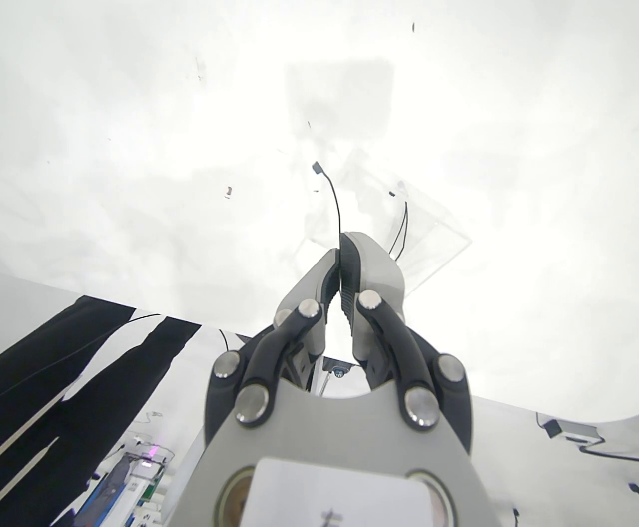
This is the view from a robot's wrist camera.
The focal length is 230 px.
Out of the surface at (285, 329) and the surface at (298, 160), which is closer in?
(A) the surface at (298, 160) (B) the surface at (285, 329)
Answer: B
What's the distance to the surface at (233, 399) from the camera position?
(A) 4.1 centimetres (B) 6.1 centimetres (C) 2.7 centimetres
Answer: B
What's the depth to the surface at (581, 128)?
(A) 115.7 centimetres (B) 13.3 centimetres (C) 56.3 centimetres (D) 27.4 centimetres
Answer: B
